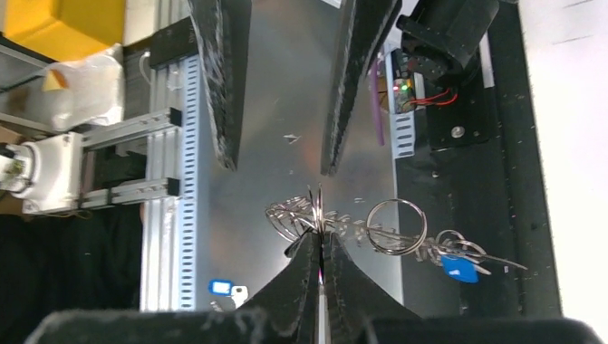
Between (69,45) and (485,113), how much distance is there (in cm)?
226.8

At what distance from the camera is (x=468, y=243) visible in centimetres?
42.9

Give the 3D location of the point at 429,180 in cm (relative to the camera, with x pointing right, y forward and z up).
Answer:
(15.3, 46.5, -1.1)

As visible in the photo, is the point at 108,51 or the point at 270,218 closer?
the point at 270,218

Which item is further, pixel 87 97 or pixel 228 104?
pixel 87 97

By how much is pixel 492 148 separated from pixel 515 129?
3.3cm

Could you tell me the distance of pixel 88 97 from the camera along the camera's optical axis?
2.22m

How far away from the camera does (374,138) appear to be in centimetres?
51.2

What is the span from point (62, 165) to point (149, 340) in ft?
2.85

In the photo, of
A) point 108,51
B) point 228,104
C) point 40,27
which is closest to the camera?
point 228,104

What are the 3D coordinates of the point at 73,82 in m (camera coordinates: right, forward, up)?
(-1.307, 2.315, 0.505)

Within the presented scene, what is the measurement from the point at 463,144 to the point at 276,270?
0.990 feet

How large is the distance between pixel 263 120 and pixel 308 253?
20.16 inches

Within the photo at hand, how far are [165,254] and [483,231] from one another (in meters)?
0.50

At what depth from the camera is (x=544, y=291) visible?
386 millimetres

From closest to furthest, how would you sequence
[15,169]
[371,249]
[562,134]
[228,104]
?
[228,104] < [562,134] < [371,249] < [15,169]

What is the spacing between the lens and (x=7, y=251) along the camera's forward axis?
83.5 cm

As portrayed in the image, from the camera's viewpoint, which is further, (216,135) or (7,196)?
(7,196)

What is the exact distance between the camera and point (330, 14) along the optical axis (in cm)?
58.7

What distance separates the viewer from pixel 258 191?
593 mm

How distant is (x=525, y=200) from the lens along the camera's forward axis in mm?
412

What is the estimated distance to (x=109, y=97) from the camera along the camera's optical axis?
2.13 metres

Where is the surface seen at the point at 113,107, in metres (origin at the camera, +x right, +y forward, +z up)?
(-0.982, 2.093, 0.332)
